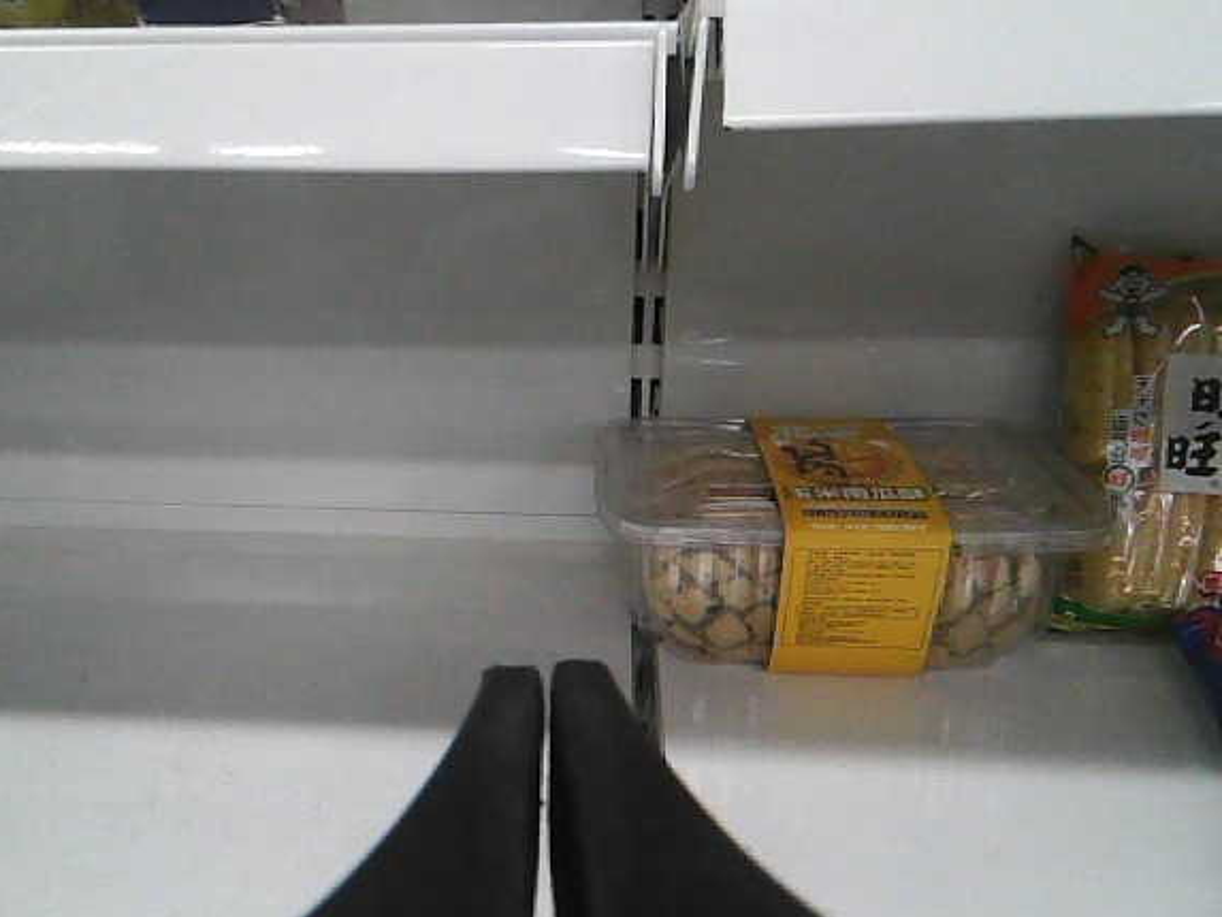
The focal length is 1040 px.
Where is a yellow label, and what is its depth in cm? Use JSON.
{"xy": [847, 544], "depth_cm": 46.8}
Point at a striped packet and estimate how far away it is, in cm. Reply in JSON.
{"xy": [1148, 436], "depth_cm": 52.4}
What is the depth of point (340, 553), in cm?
66.4
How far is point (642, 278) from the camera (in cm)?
59.7
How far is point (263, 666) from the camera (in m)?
0.545
